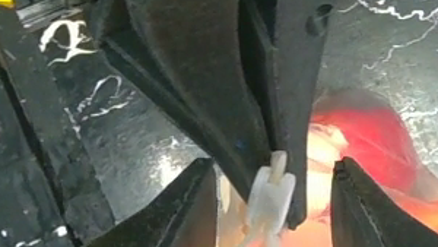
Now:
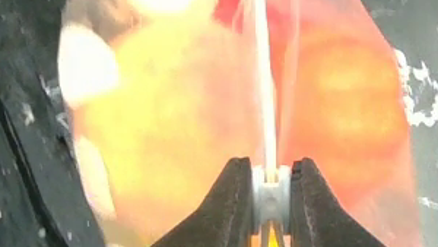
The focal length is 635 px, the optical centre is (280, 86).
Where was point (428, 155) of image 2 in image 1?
out of view
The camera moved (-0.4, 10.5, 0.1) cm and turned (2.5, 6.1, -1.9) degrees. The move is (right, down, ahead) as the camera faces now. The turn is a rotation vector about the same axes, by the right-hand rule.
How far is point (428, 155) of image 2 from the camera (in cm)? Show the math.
In image 1: out of view, so can't triangulate
Depth by eye ≈ 40.2 cm
